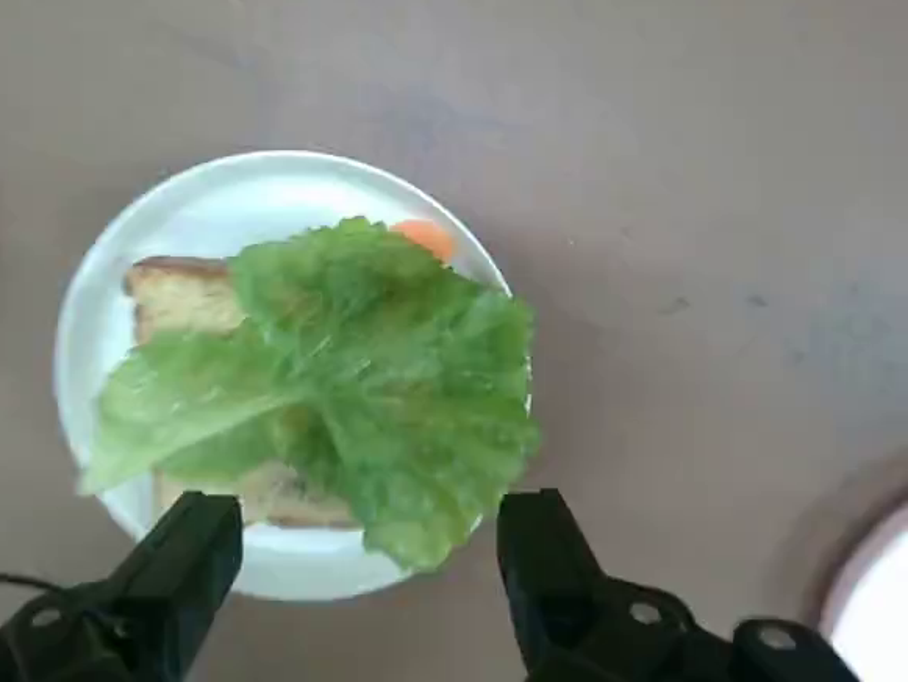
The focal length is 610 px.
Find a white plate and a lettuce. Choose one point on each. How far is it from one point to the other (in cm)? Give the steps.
White plate: at (228, 204), depth ≈ 23.1 cm
Lettuce: at (374, 373), depth ≈ 20.7 cm
Gap across the image ≈ 8.5 cm
Depth gap = 23.1 - 20.7 = 2.4 cm
Total distance = sqrt(gap across the image^2 + depth gap^2) = sqrt(8.5^2 + 2.4^2) = 8.8 cm
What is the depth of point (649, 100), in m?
0.231
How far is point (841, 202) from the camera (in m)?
0.239
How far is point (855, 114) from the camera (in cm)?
23.2
